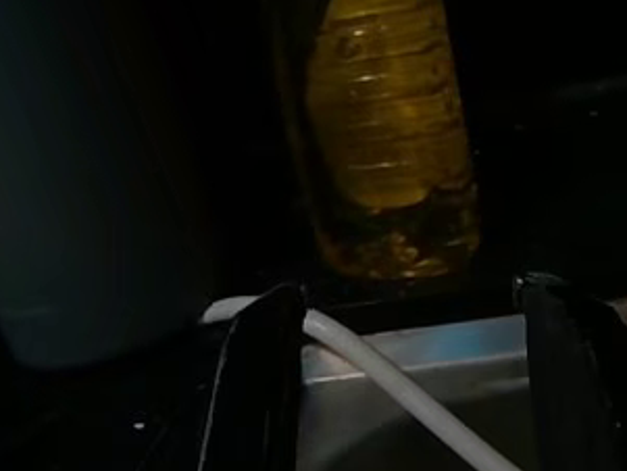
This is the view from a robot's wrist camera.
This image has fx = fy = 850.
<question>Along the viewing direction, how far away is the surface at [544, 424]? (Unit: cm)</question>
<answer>approximately 10.0 centimetres</answer>
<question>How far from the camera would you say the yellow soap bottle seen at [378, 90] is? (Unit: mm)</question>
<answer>approximately 368 millimetres</answer>
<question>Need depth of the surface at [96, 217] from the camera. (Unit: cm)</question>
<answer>approximately 35.2 centimetres</answer>
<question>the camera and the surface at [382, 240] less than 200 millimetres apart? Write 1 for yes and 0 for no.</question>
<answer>0</answer>
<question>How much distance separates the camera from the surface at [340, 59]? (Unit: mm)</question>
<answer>approximately 368 millimetres</answer>
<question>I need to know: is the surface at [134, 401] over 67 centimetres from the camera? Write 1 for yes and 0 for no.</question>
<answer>0</answer>
